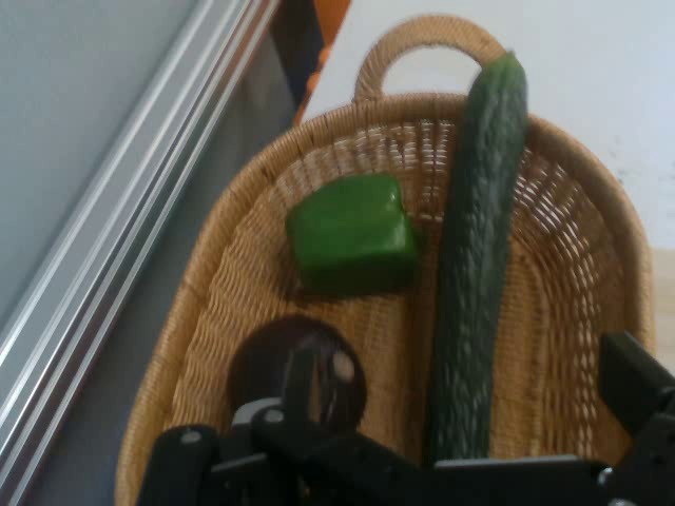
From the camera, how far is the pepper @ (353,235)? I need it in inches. 15.5in
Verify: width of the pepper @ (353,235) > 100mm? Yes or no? no
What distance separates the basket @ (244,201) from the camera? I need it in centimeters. 42.5cm
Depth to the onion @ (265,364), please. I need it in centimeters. 35.3cm
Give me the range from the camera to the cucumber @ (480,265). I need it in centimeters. 35.3cm
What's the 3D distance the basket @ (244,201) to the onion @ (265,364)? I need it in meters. 0.122m
